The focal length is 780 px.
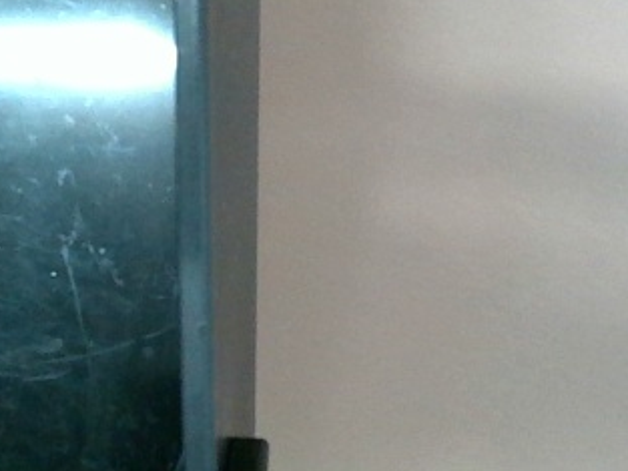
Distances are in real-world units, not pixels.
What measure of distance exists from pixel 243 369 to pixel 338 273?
14.7cm

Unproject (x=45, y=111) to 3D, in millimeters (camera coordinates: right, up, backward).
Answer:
(-67, 31, -190)

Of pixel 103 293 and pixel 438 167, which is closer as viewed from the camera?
pixel 103 293

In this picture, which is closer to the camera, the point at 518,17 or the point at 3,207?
the point at 3,207

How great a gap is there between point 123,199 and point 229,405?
0.257 feet

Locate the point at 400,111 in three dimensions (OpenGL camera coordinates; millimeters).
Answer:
(31, 45, -282)

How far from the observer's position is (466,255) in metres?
0.30

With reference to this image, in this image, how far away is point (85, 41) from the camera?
0.611 feet

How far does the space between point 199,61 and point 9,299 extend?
12.8 cm

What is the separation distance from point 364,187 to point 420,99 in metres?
0.04

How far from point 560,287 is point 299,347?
0.342ft

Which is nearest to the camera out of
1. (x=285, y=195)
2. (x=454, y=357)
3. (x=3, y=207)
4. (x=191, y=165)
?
(x=191, y=165)

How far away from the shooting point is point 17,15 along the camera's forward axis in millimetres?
186

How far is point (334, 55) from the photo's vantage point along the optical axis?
0.28 metres

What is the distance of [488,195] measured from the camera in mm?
293

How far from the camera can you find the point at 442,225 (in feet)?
0.97

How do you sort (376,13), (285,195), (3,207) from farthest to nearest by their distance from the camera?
(285,195)
(376,13)
(3,207)

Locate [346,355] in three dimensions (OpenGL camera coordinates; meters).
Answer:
(0.012, -0.048, -0.313)

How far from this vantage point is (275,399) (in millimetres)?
319

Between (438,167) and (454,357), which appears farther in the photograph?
(454,357)

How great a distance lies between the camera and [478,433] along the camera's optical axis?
32.5 centimetres

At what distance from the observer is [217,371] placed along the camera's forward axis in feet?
0.37

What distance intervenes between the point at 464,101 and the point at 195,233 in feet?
0.65
